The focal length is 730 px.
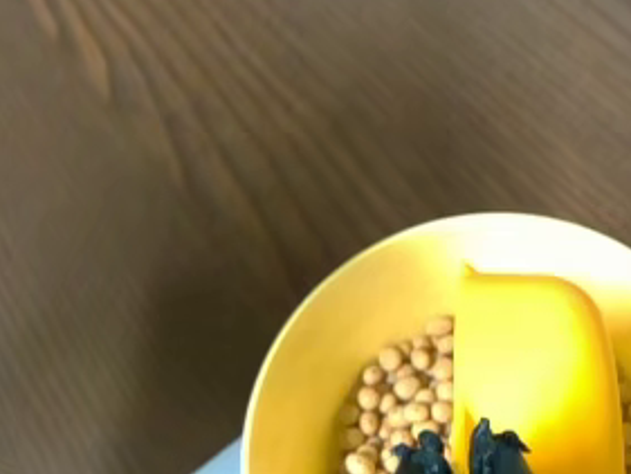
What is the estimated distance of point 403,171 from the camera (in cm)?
31.3

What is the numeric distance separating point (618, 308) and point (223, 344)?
0.517 feet

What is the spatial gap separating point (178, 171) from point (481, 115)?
0.451ft

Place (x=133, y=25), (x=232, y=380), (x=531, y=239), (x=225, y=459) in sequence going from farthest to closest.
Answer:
1. (x=133, y=25)
2. (x=232, y=380)
3. (x=225, y=459)
4. (x=531, y=239)

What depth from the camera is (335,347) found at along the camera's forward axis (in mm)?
202

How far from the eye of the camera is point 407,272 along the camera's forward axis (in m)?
0.200

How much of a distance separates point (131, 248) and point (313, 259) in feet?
0.259

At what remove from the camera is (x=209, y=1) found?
0.400 meters

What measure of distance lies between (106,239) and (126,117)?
0.068m

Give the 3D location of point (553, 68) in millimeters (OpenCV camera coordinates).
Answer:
(110, -78, 325)

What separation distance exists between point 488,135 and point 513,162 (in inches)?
0.72

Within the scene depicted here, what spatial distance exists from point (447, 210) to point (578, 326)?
0.589 feet

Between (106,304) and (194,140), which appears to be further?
(194,140)

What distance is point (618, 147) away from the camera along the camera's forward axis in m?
0.295

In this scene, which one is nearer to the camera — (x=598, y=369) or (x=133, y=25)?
(x=598, y=369)

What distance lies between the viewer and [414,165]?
31.3 cm

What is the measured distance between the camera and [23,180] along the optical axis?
35.7 centimetres

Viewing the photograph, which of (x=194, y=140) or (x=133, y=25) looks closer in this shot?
(x=194, y=140)

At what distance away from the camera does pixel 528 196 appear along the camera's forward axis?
292 mm

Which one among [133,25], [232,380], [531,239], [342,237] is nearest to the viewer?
[531,239]

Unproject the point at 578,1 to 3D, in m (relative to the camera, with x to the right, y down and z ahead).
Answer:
(0.130, -0.117, 0.345)

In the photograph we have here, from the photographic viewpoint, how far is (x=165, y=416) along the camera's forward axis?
27.8 cm

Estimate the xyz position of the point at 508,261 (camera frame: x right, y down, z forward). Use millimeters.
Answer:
(53, 7, 193)
